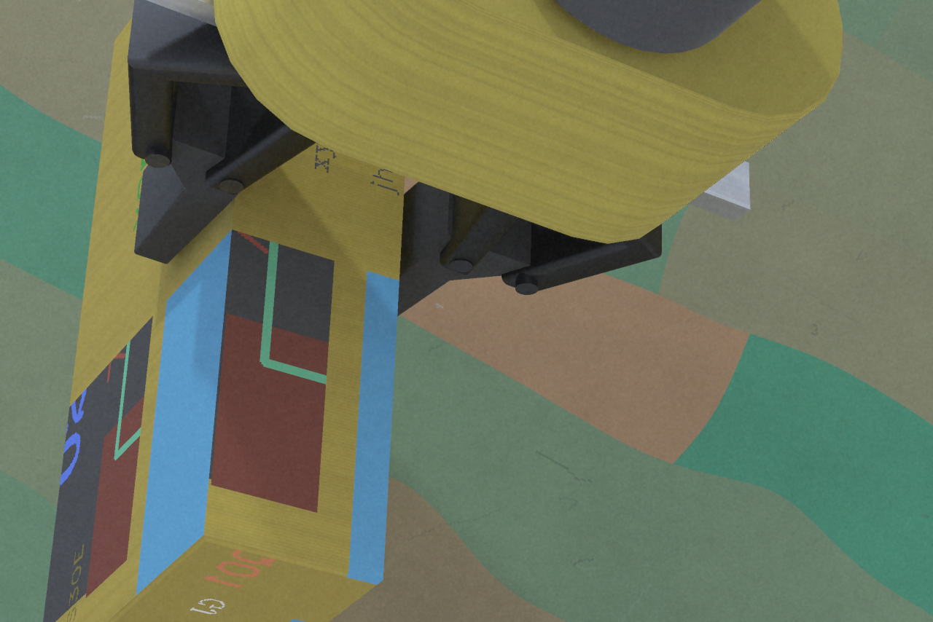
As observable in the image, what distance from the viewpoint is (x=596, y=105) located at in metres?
0.434

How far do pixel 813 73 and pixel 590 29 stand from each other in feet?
0.153

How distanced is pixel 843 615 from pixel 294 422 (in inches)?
8.28

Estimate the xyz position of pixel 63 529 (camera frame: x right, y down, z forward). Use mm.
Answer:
(-82, 44, 535)

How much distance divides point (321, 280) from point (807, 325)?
197 millimetres

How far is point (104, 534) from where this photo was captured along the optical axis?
510mm

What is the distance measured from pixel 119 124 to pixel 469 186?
0.480ft

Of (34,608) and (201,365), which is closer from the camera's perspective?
(201,365)

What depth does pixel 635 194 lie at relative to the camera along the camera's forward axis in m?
0.458

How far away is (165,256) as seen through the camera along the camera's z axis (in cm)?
51.3

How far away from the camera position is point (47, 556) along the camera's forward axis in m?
0.645

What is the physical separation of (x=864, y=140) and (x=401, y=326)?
127 millimetres

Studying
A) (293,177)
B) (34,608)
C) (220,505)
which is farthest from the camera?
(34,608)

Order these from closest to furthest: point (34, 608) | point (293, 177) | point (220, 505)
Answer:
point (220, 505) → point (293, 177) → point (34, 608)

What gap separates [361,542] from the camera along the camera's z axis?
0.475m

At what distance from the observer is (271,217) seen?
1.632 feet

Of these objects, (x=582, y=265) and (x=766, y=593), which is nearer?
(x=582, y=265)

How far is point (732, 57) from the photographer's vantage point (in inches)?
17.32

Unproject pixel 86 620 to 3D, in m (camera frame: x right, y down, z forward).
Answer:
(-0.073, 0.059, 0.506)

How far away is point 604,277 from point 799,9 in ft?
0.695

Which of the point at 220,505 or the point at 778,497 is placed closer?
the point at 220,505

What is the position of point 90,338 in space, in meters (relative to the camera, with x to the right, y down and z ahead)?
(-0.079, 0.006, 0.555)

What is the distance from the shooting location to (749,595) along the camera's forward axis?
2.109ft
